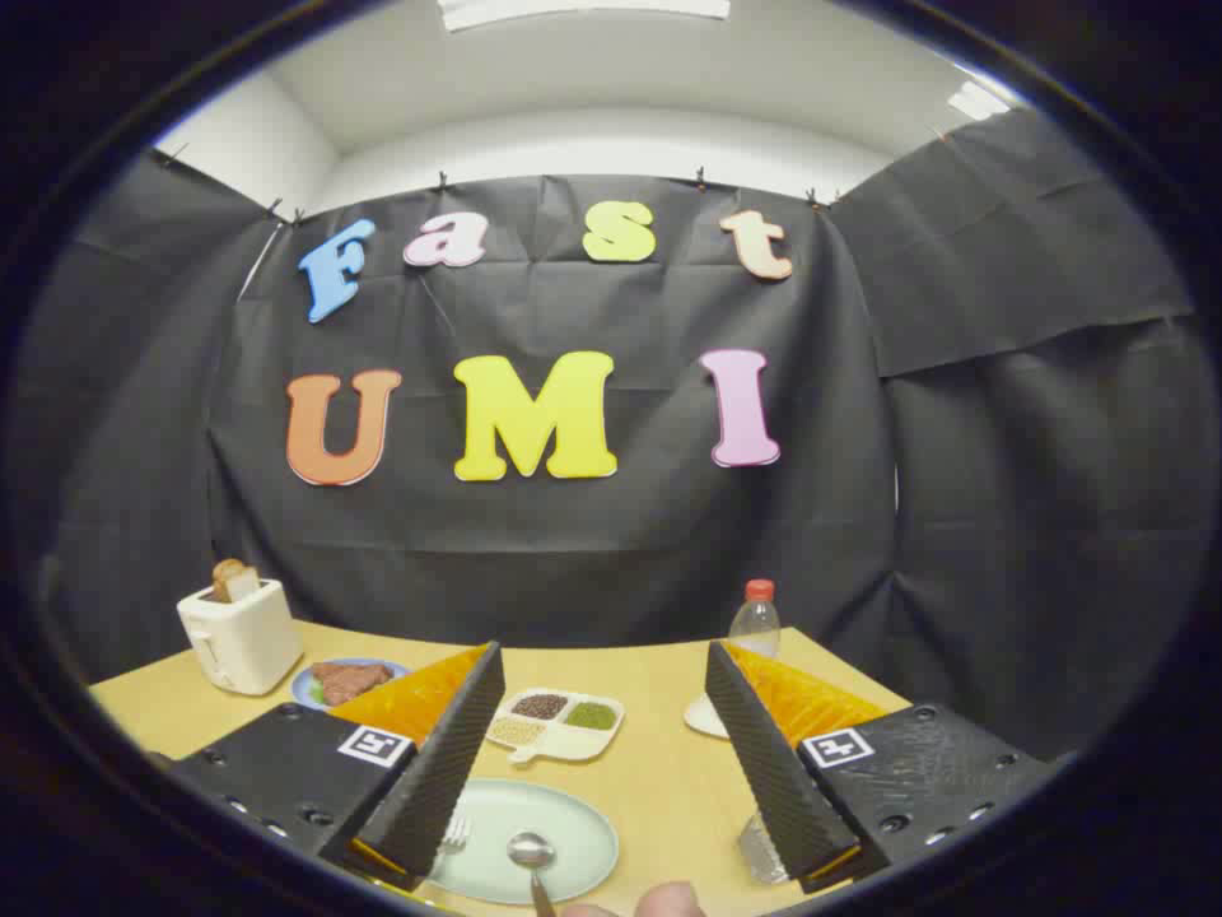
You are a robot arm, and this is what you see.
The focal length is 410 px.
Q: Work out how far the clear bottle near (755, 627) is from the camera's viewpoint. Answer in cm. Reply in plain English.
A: 41.1 cm.
